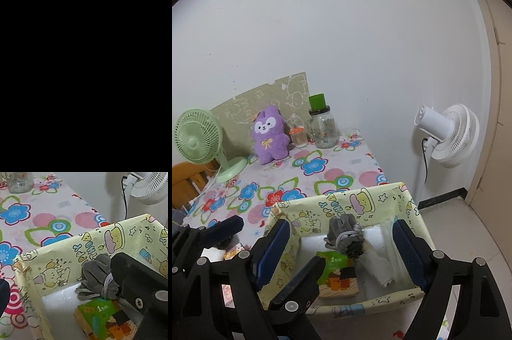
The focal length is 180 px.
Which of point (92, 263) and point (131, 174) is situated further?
point (131, 174)

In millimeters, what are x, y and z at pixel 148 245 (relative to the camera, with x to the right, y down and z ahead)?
(96, -14, 258)

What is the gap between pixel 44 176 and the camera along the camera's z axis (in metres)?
0.57

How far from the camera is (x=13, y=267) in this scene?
0.18 m

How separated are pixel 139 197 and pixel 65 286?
564 millimetres

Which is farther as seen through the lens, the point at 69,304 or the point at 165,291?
the point at 69,304

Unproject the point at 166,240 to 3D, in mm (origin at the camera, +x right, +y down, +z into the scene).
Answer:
(110, -18, 224)

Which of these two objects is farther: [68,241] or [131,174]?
[131,174]

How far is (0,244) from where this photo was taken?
13.49 inches

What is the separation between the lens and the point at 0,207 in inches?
17.20

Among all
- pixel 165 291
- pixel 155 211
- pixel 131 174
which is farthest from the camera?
pixel 155 211

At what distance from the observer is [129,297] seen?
8.1 centimetres

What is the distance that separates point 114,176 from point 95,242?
2.280 feet

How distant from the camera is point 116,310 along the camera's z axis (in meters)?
0.22

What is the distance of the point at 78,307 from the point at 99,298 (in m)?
0.03

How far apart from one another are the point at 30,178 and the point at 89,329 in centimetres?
44.3

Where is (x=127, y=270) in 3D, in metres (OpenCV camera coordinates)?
(0.022, 0.008, 0.092)

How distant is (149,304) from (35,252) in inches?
5.99

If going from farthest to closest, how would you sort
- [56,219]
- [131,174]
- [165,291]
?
[131,174]
[56,219]
[165,291]

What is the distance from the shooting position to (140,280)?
8.2cm

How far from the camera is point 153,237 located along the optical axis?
0.24 meters

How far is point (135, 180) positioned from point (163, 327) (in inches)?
28.34

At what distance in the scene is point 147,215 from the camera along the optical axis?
0.25 m
